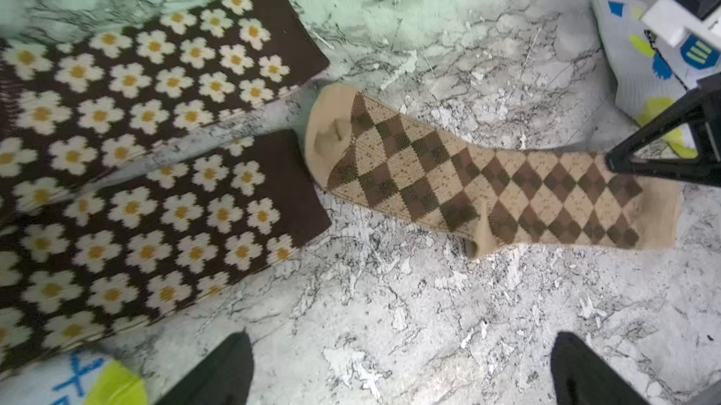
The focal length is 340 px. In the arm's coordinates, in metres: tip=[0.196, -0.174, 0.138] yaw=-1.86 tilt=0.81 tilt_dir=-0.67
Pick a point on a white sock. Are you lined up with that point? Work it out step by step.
White sock: at (29, 400)
Where the gripper would land if it went straight down: (320, 298)
Error right in the picture ≈ -0.129 m
Error up in the picture ≈ -0.033 m
Picture right, in the arm's axes = (cos(yaw), sin(yaw)) = (cos(-1.86), sin(-1.86)) = (-0.285, -0.958)
Picture up, in the arm's axes = (-sin(yaw), cos(yaw)) = (0.958, -0.285)
Move = error right × picture right + error up × picture up = -0.129 × (-0.285, -0.958) + (-0.033) × (0.958, -0.285) = (0.005, 0.133) m
New position = tip + move = (0.196, -0.174) + (0.005, 0.133) = (0.201, -0.041) m
Distance to move = √(0.005² + 0.133²) = 0.133 m
Lined up (within 0.02 m)? 0.133 ≥ 0.02, so no
